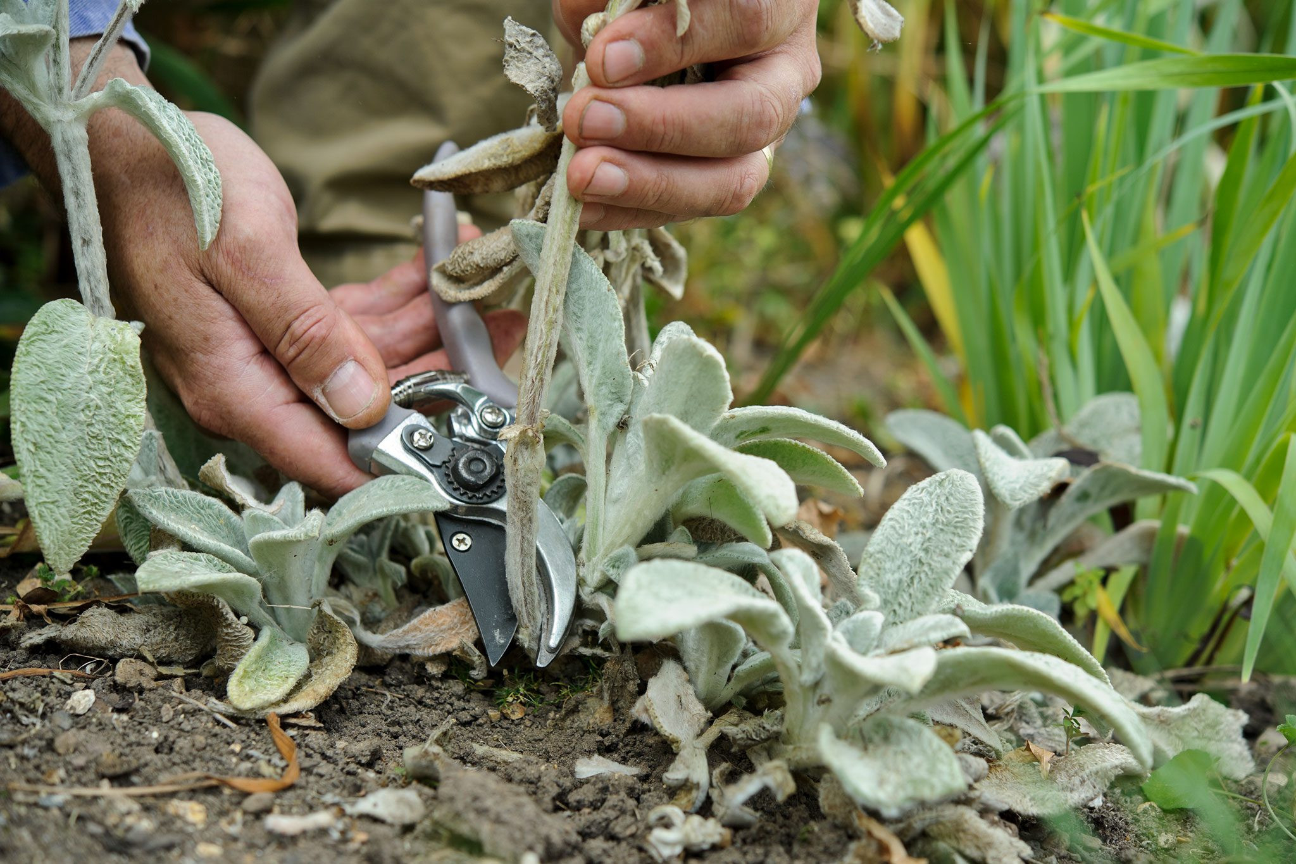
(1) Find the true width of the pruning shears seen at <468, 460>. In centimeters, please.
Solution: 5.3 cm.
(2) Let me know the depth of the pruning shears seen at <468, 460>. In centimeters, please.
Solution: 52.3 cm.
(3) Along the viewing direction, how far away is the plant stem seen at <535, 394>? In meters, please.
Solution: 0.468 m.
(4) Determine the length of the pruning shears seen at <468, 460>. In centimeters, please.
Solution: 19.9 cm.
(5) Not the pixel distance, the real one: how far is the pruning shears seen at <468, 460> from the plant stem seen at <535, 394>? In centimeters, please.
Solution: 6.6 cm.
